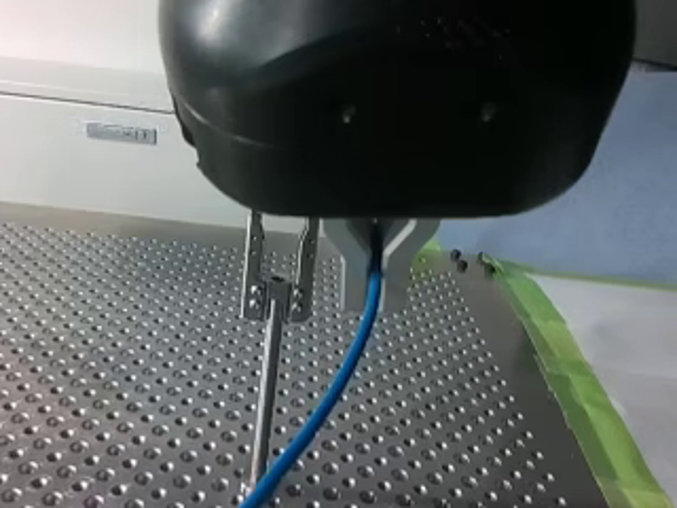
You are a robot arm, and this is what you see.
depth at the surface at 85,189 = 1.133 m.
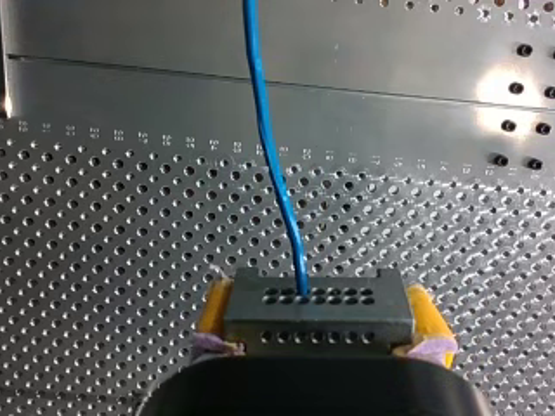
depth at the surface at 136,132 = 0.453 m.
